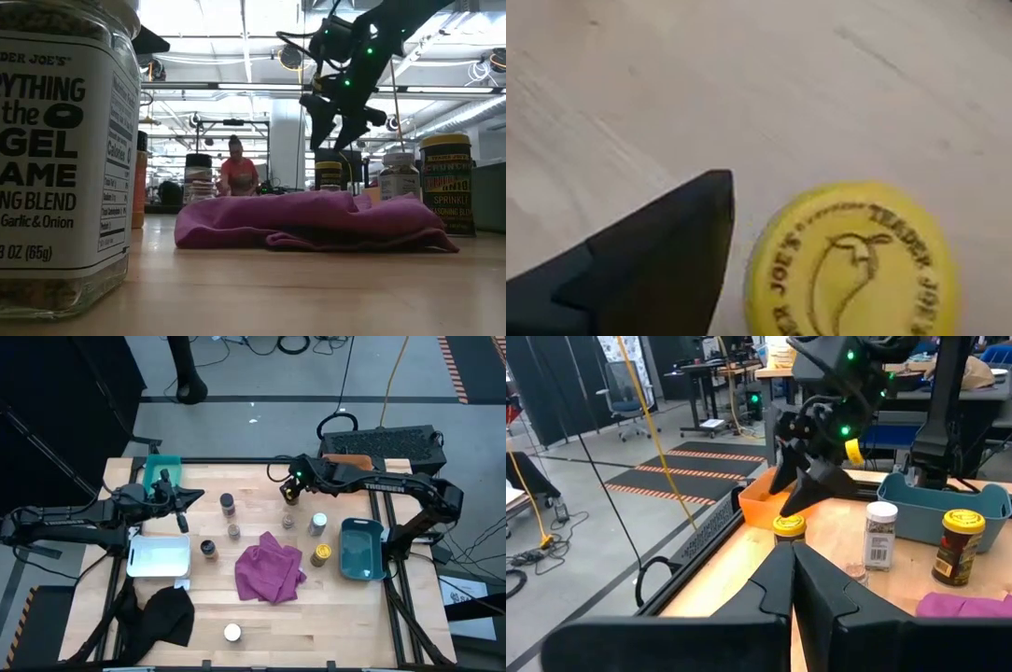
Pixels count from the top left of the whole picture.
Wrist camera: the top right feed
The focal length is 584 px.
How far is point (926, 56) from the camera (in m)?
0.266
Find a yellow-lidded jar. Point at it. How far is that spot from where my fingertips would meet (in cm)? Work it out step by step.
Where the fingertips would meet: pixel (901, 192), depth ≈ 10.9 cm
Yellow-lidded jar: pixel (849, 293), depth ≈ 12.9 cm
Forward = object depth − fingertip depth = 12.9 − 10.9 = 2.0 cm
Right of the fingertips ≈ -1.0 cm
Down from the fingertips ≈ 2.6 cm
Distance = √(forward² + right² + down²) = √(2.0² + (-1.0)² + 2.6²) = 3.4 cm
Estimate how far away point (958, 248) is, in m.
0.239
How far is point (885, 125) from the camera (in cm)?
25.4
